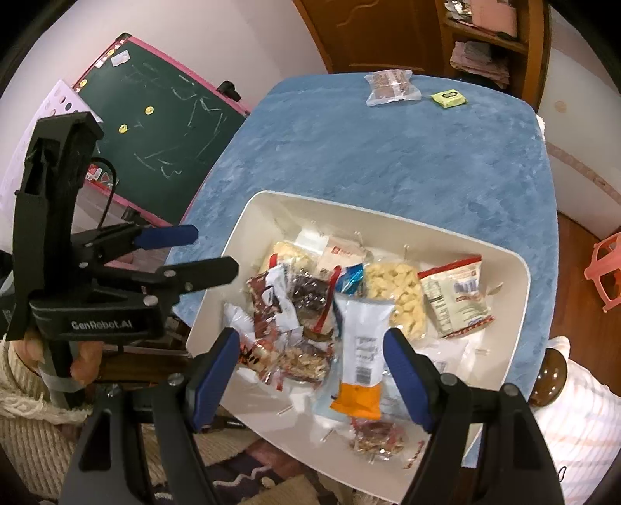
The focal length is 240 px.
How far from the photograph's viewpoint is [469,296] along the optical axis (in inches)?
7.75

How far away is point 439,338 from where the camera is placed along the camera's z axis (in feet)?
0.71

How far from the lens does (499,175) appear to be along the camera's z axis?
24.4 cm

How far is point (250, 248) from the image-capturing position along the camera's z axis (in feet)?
0.98

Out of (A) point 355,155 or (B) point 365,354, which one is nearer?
(B) point 365,354

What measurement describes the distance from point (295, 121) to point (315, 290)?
371 mm

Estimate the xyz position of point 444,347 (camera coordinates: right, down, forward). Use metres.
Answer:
(0.135, 0.081, 0.204)

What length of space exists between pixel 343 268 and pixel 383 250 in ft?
0.17

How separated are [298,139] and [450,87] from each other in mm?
346

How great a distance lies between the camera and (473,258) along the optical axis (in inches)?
7.45

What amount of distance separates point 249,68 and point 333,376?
1.35m

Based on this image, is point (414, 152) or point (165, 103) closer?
point (414, 152)

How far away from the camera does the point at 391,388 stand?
20.3cm

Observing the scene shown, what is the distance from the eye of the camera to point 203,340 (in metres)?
0.27

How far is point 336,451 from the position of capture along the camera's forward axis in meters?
0.19

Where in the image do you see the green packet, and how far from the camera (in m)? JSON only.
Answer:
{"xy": [449, 97], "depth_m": 0.294}

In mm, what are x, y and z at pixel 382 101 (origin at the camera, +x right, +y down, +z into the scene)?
(132, -309, 347)

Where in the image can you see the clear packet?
(392, 86)

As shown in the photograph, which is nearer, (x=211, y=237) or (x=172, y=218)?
(x=211, y=237)
